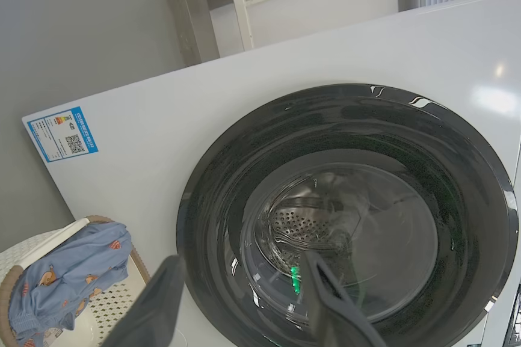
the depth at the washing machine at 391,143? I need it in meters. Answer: 0.361
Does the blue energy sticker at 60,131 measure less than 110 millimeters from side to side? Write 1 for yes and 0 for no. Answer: 1
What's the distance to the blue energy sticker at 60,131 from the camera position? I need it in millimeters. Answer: 434
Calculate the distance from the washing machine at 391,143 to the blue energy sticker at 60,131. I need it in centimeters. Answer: 45.9
